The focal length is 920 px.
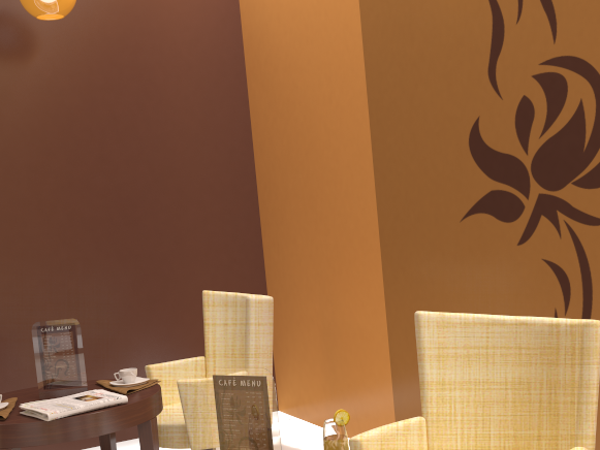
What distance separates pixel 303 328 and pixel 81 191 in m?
1.54

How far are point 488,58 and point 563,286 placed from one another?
3.14 feet

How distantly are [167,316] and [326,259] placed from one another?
1.17 meters

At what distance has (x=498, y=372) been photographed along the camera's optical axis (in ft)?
9.52

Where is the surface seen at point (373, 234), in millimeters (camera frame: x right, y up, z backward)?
(369, -50, -4606)

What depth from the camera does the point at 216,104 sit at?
5823 mm

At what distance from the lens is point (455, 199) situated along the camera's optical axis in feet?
12.9

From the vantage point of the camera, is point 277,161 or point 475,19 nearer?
point 475,19

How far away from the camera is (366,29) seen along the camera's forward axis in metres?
4.50

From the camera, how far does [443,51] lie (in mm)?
3929

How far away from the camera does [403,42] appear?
13.8ft

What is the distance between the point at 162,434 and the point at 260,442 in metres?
2.13

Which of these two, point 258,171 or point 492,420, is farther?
point 258,171

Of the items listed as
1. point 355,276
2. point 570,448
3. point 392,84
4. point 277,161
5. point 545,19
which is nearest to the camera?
point 570,448

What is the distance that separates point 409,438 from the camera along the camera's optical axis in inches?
114

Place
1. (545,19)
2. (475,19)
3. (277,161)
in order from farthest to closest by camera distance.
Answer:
1. (277,161)
2. (475,19)
3. (545,19)

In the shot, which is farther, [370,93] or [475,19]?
[370,93]

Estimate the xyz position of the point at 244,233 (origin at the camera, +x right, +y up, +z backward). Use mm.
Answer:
(-356, -58, -5876)

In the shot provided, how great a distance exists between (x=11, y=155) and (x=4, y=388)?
1326 millimetres

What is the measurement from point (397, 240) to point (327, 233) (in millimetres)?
733

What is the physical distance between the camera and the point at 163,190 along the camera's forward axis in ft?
18.6

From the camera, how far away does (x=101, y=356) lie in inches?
214

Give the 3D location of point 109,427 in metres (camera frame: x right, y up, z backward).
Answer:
(-0.74, -0.79, -3.55)
